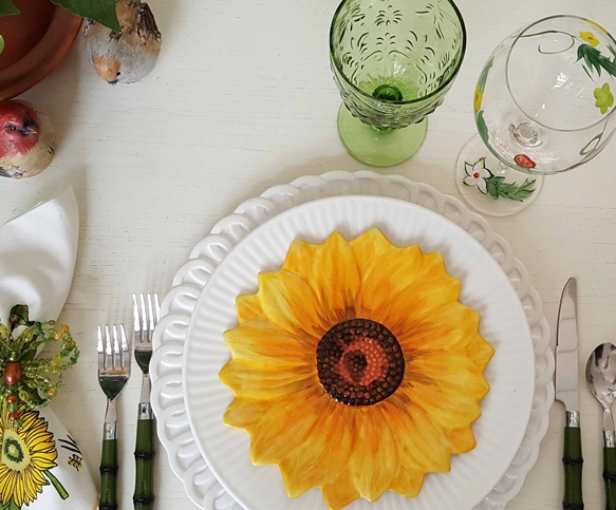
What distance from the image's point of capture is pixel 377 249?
0.60m

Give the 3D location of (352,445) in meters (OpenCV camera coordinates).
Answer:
(0.04, 0.18, 0.57)

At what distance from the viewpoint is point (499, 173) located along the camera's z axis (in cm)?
68

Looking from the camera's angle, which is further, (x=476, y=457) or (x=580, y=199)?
(x=580, y=199)

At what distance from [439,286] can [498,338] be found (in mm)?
78

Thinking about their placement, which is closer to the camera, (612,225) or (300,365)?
(300,365)

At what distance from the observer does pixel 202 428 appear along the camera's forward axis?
0.57m

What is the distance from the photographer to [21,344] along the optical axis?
0.59m

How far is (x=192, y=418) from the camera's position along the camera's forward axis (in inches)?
22.6

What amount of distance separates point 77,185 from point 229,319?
0.24 meters

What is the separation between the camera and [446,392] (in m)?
0.58

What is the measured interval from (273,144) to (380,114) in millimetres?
151

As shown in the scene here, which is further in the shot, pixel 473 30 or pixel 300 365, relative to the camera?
pixel 473 30

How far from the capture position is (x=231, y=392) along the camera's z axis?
0.59 m

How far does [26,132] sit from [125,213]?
0.13m

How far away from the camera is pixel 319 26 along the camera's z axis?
0.71 meters

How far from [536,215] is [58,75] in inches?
21.6

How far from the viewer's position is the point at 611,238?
0.69 meters

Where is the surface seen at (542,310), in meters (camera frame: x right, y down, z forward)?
(0.24, 0.06, 0.66)

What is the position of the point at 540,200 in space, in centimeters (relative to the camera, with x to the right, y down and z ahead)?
(25, -6, 69)

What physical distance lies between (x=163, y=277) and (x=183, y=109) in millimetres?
191
